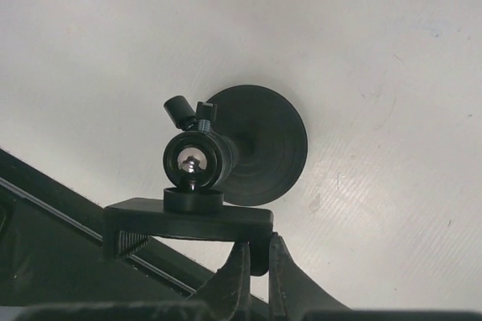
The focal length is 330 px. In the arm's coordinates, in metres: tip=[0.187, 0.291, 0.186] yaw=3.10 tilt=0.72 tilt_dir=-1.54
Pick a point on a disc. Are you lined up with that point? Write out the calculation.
Disc: pixel (256, 117)
Spot straight below the gripper: (273, 194)
Offset right in the image: about -0.016 m
Offset up in the image: about 0.070 m
Image right, in the arm's axes = (cos(yaw), sin(yaw)) = (cos(3.10), sin(3.10)) = (-0.999, 0.042)
Image up, in the arm's axes = (-sin(yaw), cos(yaw)) = (-0.042, -0.999)
Move = offset right * image right + offset up * image up = -0.016 * (-0.999, 0.042) + 0.070 * (-0.042, -0.999) = (0.013, -0.071) m
New position = tip + move = (0.187, 0.291) + (0.013, -0.071) = (0.200, 0.220) m
Distance to move = sqrt(0.013^2 + (-0.071)^2) = 0.072 m
Lined up (within 0.02 m)? 0.072 >= 0.02, so no
